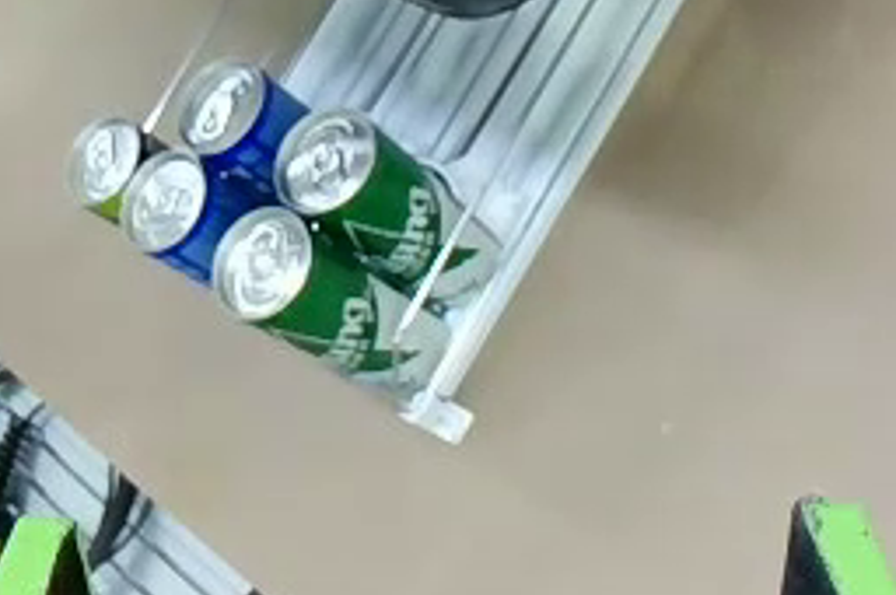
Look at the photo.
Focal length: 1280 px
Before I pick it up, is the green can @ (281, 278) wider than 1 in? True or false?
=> true
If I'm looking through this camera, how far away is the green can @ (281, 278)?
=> about 0.540 m
